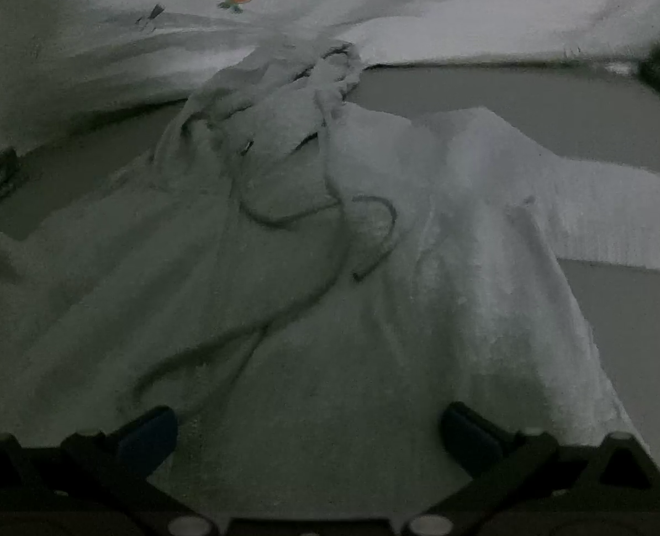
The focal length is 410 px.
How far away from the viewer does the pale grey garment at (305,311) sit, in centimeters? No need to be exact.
20
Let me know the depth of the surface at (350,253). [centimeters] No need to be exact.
23
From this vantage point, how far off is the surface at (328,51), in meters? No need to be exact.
0.47
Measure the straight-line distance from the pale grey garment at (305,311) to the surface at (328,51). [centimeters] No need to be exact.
40
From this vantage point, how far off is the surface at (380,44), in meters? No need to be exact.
0.47
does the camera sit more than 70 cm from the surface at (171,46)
nope
